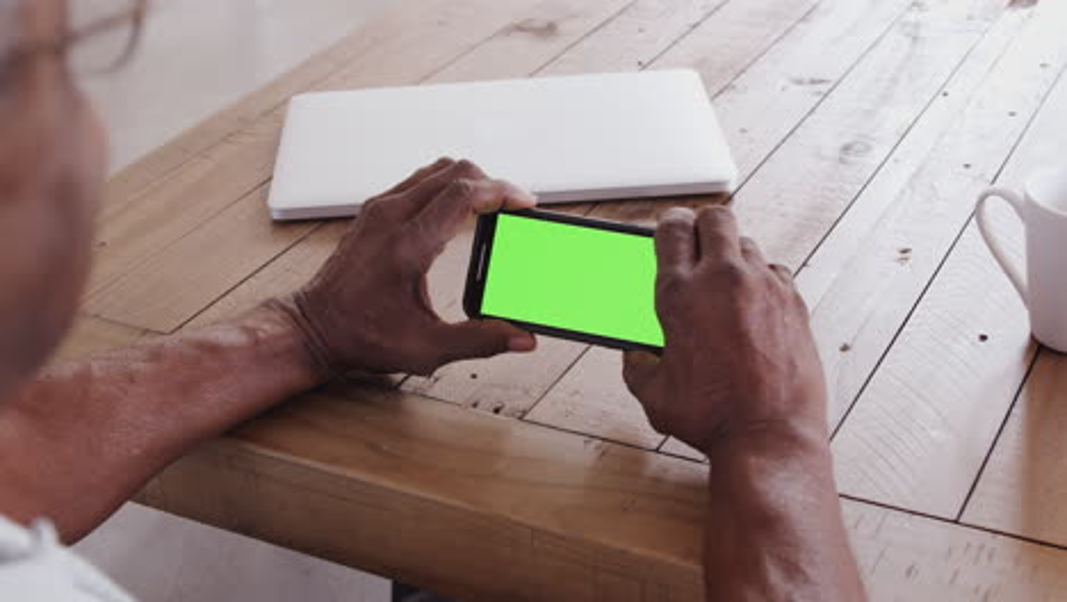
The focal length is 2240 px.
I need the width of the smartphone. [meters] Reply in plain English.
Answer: To grasp the smartphone, the gripper must open about 0.07 metres.
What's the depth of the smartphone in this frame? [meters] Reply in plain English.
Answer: In camera coordinates, the smartphone has a depth of 1.35 metres.
